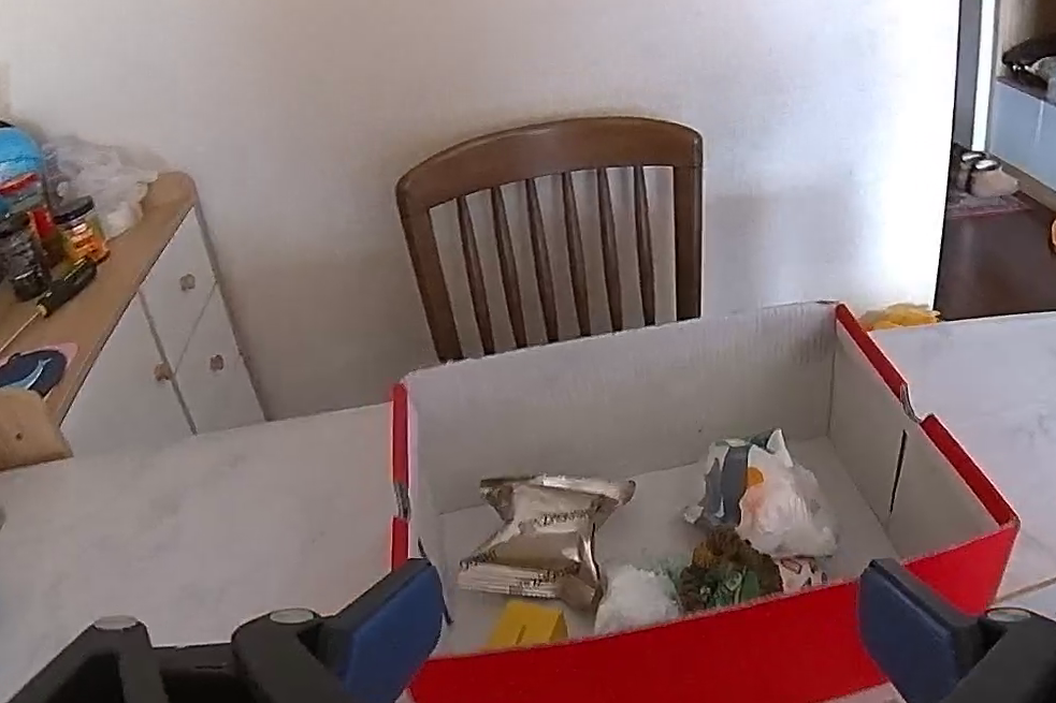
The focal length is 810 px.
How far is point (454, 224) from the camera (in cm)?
116.7
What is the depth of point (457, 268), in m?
1.21
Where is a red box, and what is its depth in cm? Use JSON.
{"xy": [638, 407], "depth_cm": 51.1}
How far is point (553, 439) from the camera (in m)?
0.51
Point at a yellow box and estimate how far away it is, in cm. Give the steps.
Pixel: (525, 620)
Opposite edges: (495, 625), (564, 617)
Apparent span = √((564 − 495)² + (625 − 617)²) = 69 px
Physical span ≈ 3.7 cm
Distance from the camera = focal length × physical span ÷ apparent span = 810 × 3.7 ÷ 69 = 43.4 cm
